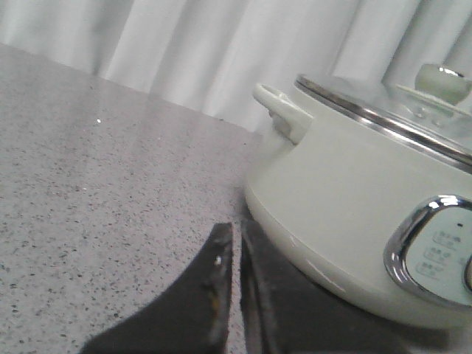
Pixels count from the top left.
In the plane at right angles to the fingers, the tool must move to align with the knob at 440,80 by 17.5 cm right and 2.8 cm up.
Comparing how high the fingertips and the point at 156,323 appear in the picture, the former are higher.
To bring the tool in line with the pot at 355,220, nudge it right.
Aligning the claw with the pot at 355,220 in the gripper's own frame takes 8.5 cm right and 5.6 cm down.
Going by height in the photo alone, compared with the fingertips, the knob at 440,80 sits higher.
